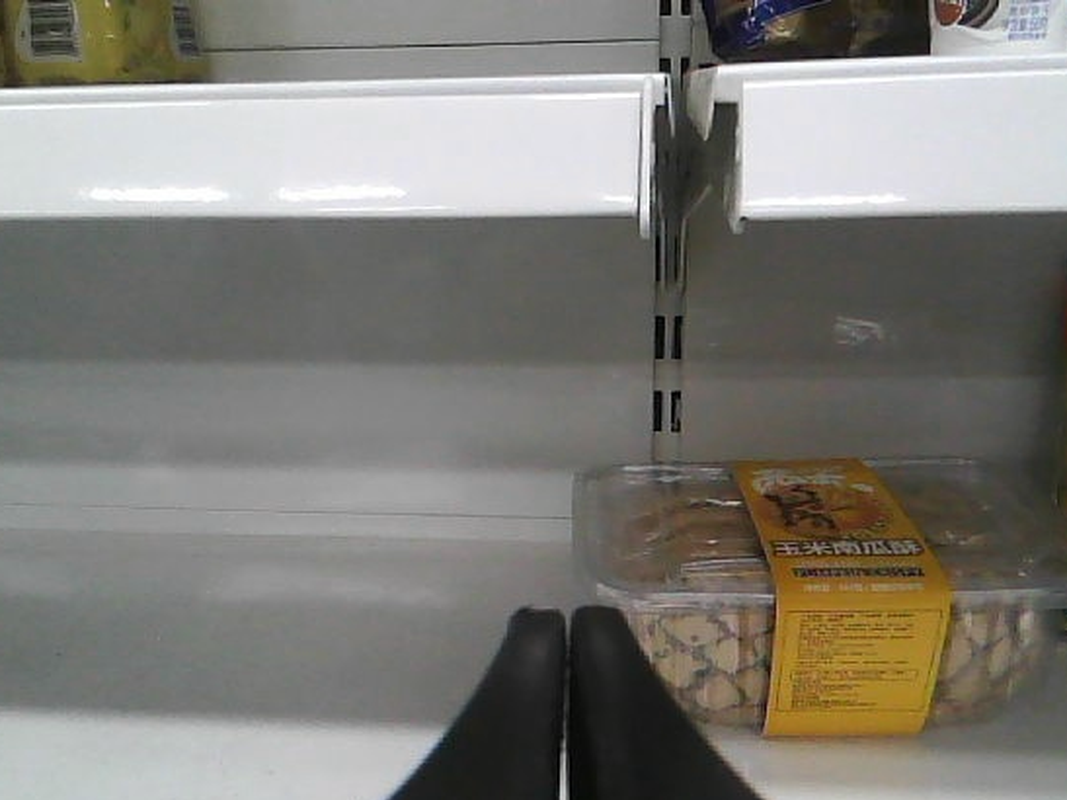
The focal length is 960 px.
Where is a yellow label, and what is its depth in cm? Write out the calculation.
Location: (863, 594)
Edge pixels: (777, 603), (947, 583)
Apparent size = sqrt((947 - 777)**2 + (603 - 583)**2) = 171 px
Actual size ~ 7.4 cm
Depth = focal length * actual size / apparent size = 960 * 7.4 / 171 = 41.5 cm
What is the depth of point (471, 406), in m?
0.638
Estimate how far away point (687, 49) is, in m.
0.547
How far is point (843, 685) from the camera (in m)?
0.440
